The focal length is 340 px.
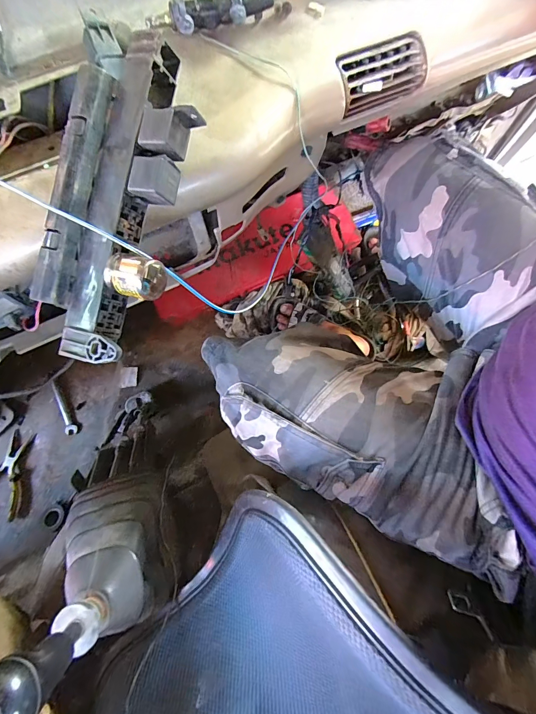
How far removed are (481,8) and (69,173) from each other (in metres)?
0.483

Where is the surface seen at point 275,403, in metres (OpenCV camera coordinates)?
(0.009, 0.050, 0.392)

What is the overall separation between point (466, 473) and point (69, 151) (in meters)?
0.472

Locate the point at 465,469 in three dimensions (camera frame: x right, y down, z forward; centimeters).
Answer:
(20.9, 11.7, 36.9)

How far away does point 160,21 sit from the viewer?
1.012 feet

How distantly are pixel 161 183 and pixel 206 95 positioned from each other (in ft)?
0.413

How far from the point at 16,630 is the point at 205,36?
699 millimetres

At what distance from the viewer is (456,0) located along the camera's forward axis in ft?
1.149

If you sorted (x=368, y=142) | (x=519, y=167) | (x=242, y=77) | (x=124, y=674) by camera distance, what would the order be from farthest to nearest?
(x=519, y=167), (x=368, y=142), (x=124, y=674), (x=242, y=77)

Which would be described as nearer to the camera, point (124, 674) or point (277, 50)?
point (277, 50)

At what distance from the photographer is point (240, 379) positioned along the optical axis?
409mm

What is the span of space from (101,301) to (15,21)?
300 millimetres

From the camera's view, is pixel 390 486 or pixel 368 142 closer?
pixel 390 486

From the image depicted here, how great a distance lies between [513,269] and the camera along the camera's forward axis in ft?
1.349

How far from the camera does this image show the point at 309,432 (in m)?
0.381

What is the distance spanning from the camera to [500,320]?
0.428m

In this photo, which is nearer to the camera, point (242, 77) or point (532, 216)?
point (242, 77)

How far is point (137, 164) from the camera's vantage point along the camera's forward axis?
0.837ft

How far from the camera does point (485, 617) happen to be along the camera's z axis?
409mm

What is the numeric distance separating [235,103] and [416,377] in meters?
0.371

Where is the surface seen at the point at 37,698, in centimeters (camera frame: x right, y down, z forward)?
(-16.8, 24.8, 27.1)

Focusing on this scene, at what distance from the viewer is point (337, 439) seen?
1.243 ft

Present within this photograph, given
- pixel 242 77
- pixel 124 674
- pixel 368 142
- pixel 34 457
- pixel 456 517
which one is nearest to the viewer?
pixel 242 77
